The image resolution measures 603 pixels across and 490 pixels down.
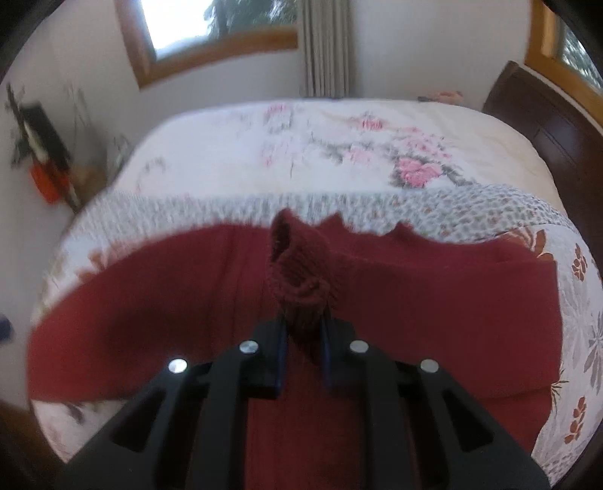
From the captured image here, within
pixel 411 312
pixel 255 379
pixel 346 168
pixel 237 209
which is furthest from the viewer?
pixel 346 168

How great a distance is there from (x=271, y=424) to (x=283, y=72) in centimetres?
179.4

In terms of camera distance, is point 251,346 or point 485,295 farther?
point 485,295

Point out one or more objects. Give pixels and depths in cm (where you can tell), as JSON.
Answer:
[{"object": "sweater", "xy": [433, 298], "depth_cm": 16.9}, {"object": "grey curtain", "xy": [328, 49]}, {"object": "dark wooden headboard", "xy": [547, 121]}, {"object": "ribbed sleeve cuff", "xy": [294, 264], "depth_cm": 10.5}]

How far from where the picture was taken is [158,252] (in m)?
0.22

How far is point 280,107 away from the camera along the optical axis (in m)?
0.87

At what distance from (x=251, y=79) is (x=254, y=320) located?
1753 mm

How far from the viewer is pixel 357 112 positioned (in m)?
0.80

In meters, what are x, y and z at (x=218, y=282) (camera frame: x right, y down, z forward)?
(-0.080, 0.032, 0.203)

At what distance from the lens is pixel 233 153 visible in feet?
2.44

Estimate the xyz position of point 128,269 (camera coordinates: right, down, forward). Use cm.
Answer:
(-20.0, 2.4, 20.7)

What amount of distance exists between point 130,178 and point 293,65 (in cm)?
127.9

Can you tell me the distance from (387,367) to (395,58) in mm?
1829

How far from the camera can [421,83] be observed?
122.4 centimetres

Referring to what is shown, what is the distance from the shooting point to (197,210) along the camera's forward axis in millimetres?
381

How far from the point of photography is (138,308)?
0.18 metres

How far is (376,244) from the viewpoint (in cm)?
26.7

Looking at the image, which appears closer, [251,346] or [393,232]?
[251,346]
